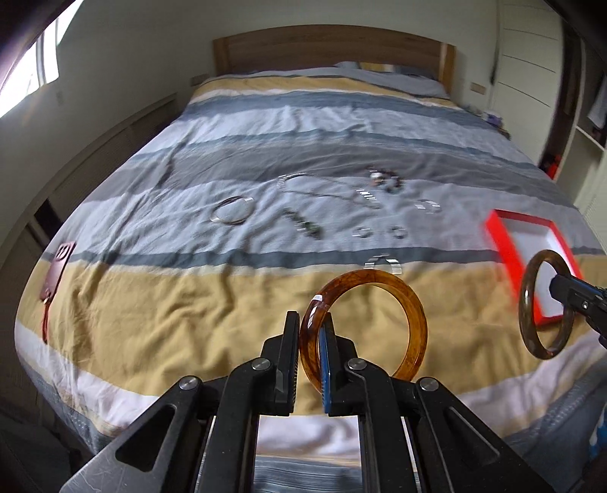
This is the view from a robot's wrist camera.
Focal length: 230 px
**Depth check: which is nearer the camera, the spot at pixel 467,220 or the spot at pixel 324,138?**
The spot at pixel 467,220

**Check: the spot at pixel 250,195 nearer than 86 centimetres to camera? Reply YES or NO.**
YES

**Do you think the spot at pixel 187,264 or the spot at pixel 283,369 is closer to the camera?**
The spot at pixel 283,369

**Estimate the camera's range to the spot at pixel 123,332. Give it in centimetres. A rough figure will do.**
22 centimetres

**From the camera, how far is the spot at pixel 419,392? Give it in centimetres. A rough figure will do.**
6 centimetres

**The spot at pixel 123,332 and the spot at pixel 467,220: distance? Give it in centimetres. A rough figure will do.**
55 centimetres

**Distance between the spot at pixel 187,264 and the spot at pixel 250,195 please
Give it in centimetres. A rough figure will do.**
16 centimetres

